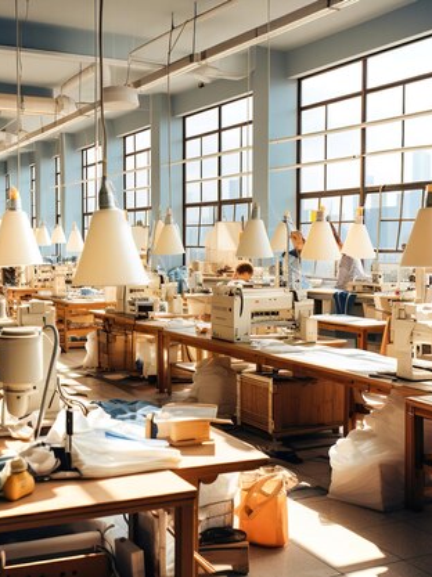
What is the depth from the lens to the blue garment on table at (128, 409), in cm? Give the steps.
Edges: (98, 406), (159, 409)
True span across the line of sight: about 28.4 cm
Apparent span = sqrt((159 - 98)^2 + (409 - 406)^2) = 61 px
Focal length: about 750 px
Depth = focal length * true span / apparent span = 750 * 28.4 / 61 = 349.2 cm
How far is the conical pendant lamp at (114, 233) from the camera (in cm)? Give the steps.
Edges: (106, 177), (74, 285)
True span across the line of sight: about 36.3 cm
Apparent span = sqrt((106 - 74)^2 + (285 - 177)^2) = 113 px
Depth = focal length * true span / apparent span = 750 * 36.3 / 113 = 240.9 cm
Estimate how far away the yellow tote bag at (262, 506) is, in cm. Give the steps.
Edges: (268, 473), (268, 547)
True span across the line of sight: about 38.5 cm
Apparent span = 547 - 473 = 74 px
Depth = focal length * true span / apparent span = 750 * 38.5 / 74 = 390.2 cm
